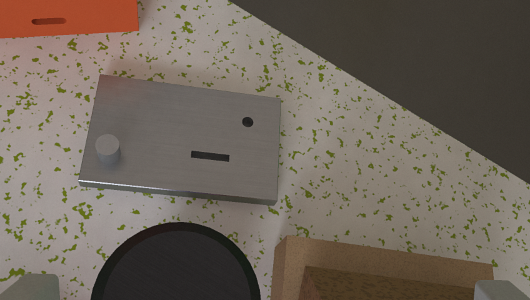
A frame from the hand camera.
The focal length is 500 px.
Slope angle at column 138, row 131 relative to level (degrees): 0
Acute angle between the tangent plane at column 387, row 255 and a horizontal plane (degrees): 0
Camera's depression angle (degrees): 65
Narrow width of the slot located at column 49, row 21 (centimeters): 0.6
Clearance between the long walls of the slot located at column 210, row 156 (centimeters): 0.5
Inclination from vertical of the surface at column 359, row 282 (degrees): 32
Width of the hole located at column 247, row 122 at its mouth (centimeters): 0.7
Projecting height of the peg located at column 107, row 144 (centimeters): 1.4
